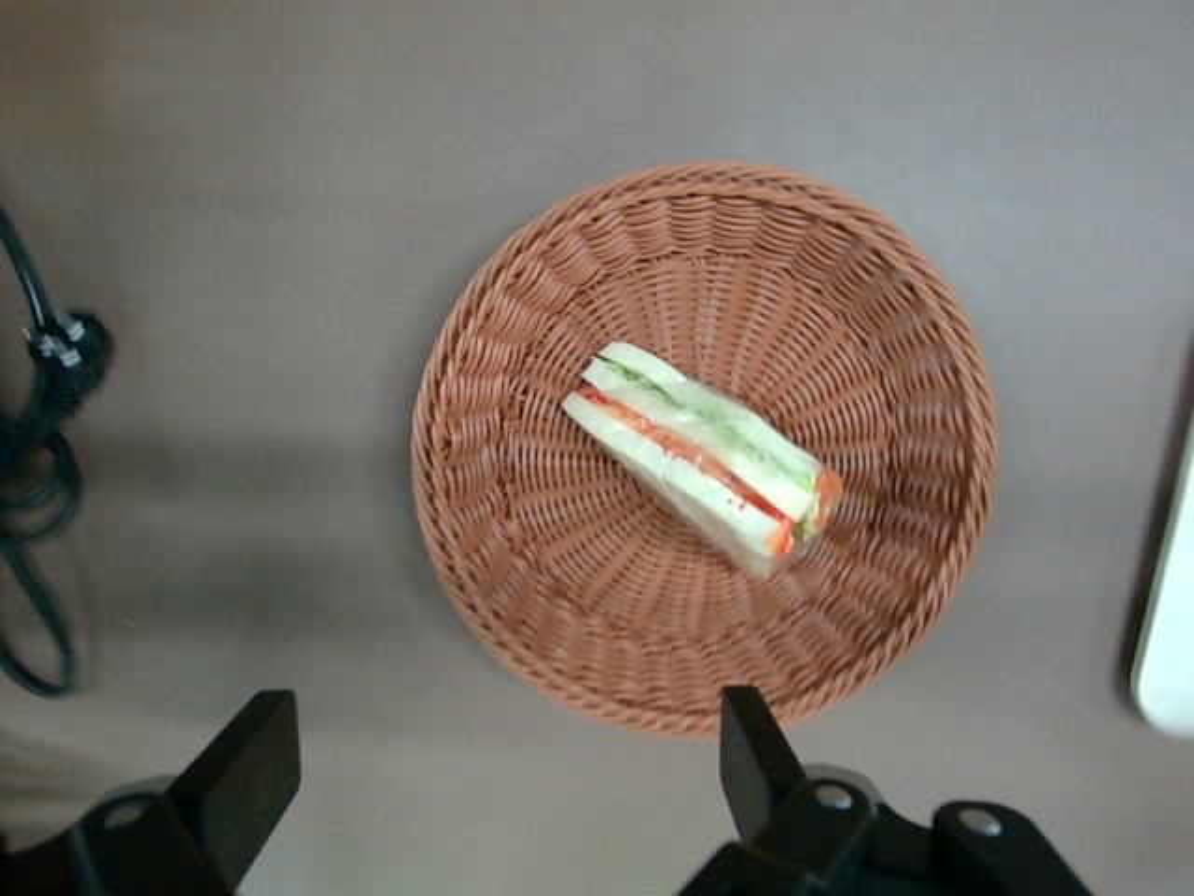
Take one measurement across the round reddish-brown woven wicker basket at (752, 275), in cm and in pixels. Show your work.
Real span ≈ 28.8 cm
Opposite edges: (417, 495), (992, 401)
Span in the image = √((992 − 417)² + (495 − 401)²) = 583 px
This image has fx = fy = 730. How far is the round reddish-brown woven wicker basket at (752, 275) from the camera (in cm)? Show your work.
Depth = focal length × real span / span in the image = 730 × 28.8 / 583 = 36.1 cm
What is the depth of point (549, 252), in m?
0.346
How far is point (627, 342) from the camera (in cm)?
38.9
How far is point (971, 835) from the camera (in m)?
0.096
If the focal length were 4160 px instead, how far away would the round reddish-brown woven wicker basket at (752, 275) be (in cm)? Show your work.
Depth = focal length × real span / span in the image = 4160 × 28.8 / 583 = 205.5 cm
